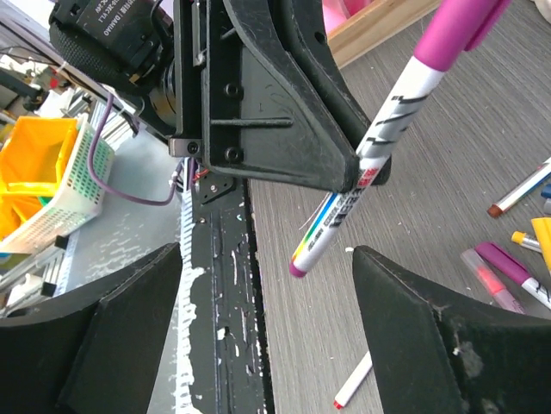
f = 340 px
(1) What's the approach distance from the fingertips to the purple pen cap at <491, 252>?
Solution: Around 2.6 in forward.
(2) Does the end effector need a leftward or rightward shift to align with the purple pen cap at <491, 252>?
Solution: Right for the purple pen cap at <491, 252>.
